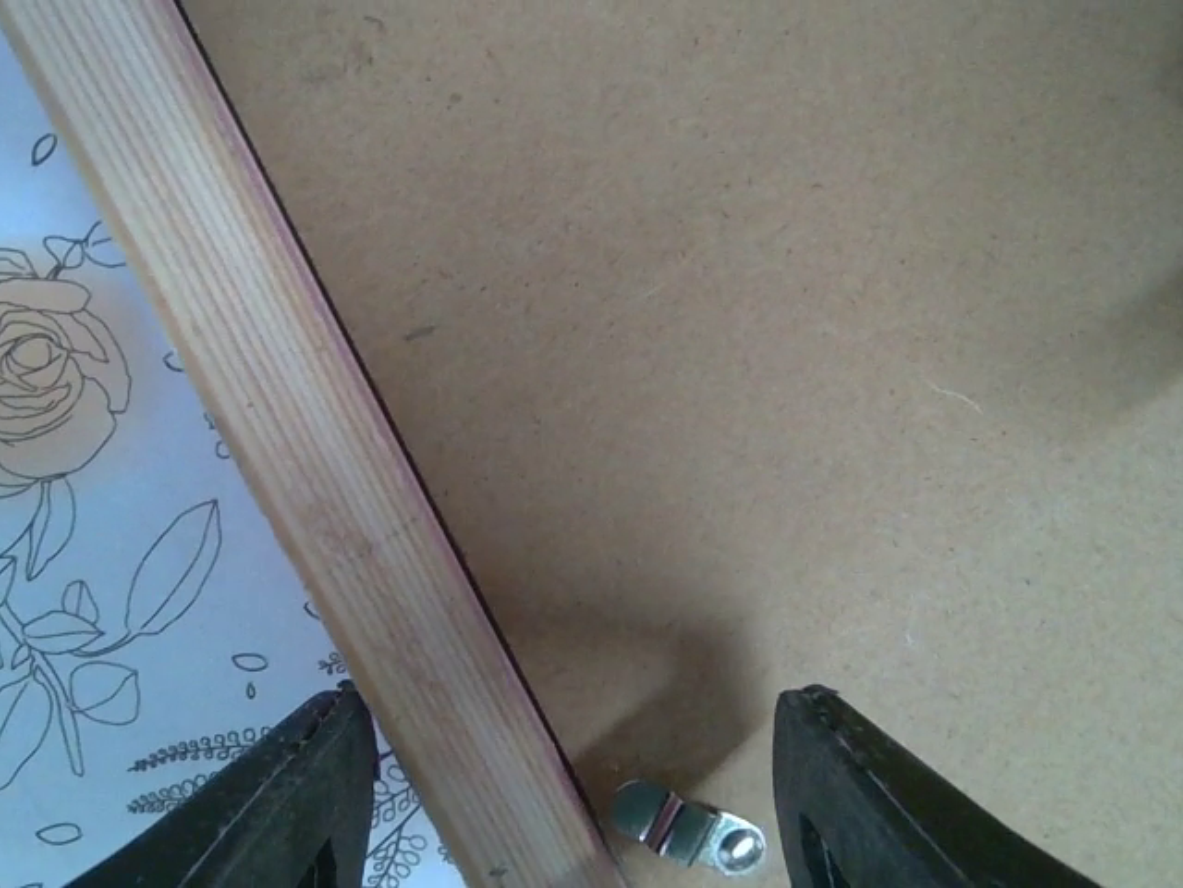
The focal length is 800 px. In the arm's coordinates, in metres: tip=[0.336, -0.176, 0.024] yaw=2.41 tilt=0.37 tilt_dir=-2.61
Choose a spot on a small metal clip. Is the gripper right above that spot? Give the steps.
Small metal clip: pixel (694, 833)
Spot straight below the gripper: (568, 711)
Gap right in the picture ≈ 0.016 m
Gap up in the picture ≈ -0.018 m
Picture right, in the arm's axes = (cos(yaw), sin(yaw)) = (cos(2.41), sin(2.41)) = (-0.744, 0.668)
Picture up, in the arm's axes = (-sin(yaw), cos(yaw)) = (-0.668, -0.744)
Move = gap right × picture right + gap up × picture up = 0.016 × (-0.744, 0.668) + (-0.018) × (-0.668, -0.744) = (0.000, 0.024) m
Target = tip + move = (0.336, -0.176) + (0.000, 0.024) = (0.336, -0.152) m
Length of the move = √(0.000² + 0.024²) = 0.024 m
Lined up (within 0.02 m)? 0.024 ≥ 0.02, so no
